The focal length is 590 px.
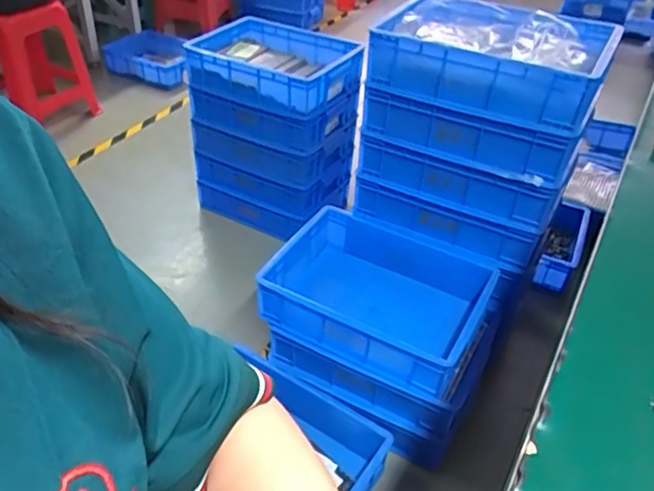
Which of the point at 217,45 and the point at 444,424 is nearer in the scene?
the point at 444,424

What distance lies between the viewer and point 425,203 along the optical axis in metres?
1.225

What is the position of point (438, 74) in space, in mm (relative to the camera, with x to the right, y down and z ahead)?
(203, -311, 1084)

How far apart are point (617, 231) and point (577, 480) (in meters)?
0.291

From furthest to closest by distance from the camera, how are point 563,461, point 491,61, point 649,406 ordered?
point 491,61 > point 649,406 > point 563,461

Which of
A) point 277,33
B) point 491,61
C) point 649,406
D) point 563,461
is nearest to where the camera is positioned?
point 563,461

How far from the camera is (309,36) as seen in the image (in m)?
1.659

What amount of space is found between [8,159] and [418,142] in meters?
1.014

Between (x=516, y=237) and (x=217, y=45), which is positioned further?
(x=217, y=45)

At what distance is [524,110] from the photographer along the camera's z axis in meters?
1.029

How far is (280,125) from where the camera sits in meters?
1.513

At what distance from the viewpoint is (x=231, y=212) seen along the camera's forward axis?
1814 millimetres

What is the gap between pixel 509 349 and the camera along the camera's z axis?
56.28 inches

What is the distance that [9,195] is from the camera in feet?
0.651

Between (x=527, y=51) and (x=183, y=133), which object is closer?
(x=527, y=51)

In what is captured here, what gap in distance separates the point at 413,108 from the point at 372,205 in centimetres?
24.7

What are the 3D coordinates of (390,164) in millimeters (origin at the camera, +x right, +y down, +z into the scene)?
(130, -167, 1221)

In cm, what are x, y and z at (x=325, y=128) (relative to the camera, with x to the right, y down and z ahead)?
(-0.5, -30.6, 154.1)

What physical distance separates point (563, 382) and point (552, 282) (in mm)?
1218

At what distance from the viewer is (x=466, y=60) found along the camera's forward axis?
1040mm

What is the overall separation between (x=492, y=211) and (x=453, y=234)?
108mm

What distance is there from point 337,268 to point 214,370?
1038 millimetres

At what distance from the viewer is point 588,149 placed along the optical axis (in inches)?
83.26
